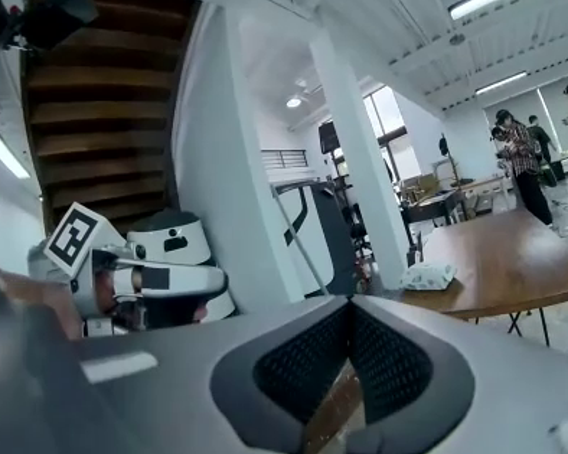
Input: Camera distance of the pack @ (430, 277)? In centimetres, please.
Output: The depth is 57.4 centimetres.
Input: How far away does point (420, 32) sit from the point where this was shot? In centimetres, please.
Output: That's 162.5 centimetres.
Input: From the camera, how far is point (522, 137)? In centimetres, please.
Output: 131.4 centimetres.
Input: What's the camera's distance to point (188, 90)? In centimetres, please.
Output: Roughly 179.2 centimetres.
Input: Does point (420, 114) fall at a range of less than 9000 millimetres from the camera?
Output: Yes.
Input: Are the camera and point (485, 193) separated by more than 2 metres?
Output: Yes.
